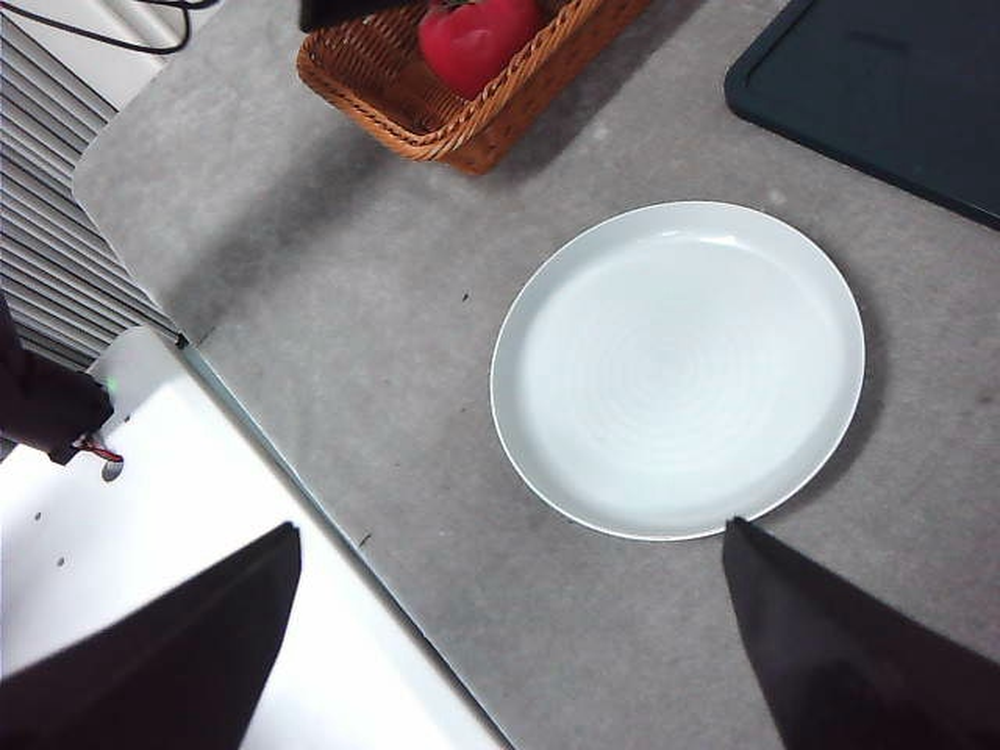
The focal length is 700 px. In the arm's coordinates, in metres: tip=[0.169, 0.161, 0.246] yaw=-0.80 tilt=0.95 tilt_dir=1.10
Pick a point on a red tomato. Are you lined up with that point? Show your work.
Red tomato: at (471, 38)
Spot straight below the gripper: (725, 680)
Gap right in the picture ≈ -0.092 m
Gap up in the picture ≈ 0.364 m
Picture right, in the arm's axes = (cos(yaw), sin(yaw)) = (cos(-0.80), sin(-0.80)) = (0.697, -0.717)
Picture up, in the arm's axes = (-sin(yaw), cos(yaw)) = (0.717, 0.697)
Move = gap right * picture right + gap up * picture up = -0.092 * (0.697, -0.717) + 0.364 * (0.717, 0.697) = (0.197, 0.320) m
Target = tip + move = (0.169, 0.161) + (0.197, 0.320) = (0.366, 0.481) m
Distance to move = sqrt(0.197^2 + 0.320^2) = 0.376 m
Lined up (within 0.02 m)? 0.376 >= 0.02, so no
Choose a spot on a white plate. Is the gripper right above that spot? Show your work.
White plate: at (678, 371)
Spot straight below the gripper: (725, 680)
Gap right in the picture ≈ -0.001 m
Gap up in the picture ≈ 0.146 m
Picture right, in the arm's axes = (cos(yaw), sin(yaw)) = (cos(-0.80), sin(-0.80)) = (0.697, -0.717)
Picture up, in the arm's axes = (-sin(yaw), cos(yaw)) = (0.717, 0.697)
Move = gap right * picture right + gap up * picture up = -0.001 * (0.697, -0.717) + 0.146 * (0.717, 0.697) = (0.104, 0.102) m
Target = tip + move = (0.169, 0.161) + (0.104, 0.102) = (0.273, 0.263) m
Distance to move = sqrt(0.104^2 + 0.102^2) = 0.146 m
Lined up (within 0.02 m)? 0.146 >= 0.02, so no
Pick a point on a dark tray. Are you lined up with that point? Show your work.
Dark tray: at (883, 85)
Spot straight below the gripper: (725, 680)
Gap right in the picture ≈ 0.127 m
Gap up in the picture ≈ 0.292 m
Picture right, in the arm's axes = (cos(yaw), sin(yaw)) = (cos(-0.80), sin(-0.80)) = (0.697, -0.717)
Picture up, in the arm's axes = (-sin(yaw), cos(yaw)) = (0.717, 0.697)
Move = gap right * picture right + gap up * picture up = 0.127 * (0.697, -0.717) + 0.292 * (0.717, 0.697) = (0.298, 0.112) m
Target = tip + move = (0.169, 0.161) + (0.298, 0.112) = (0.467, 0.273) m
Distance to move = sqrt(0.298^2 + 0.112^2) = 0.318 m
Lined up (within 0.02 m)? 0.318 >= 0.02, so no
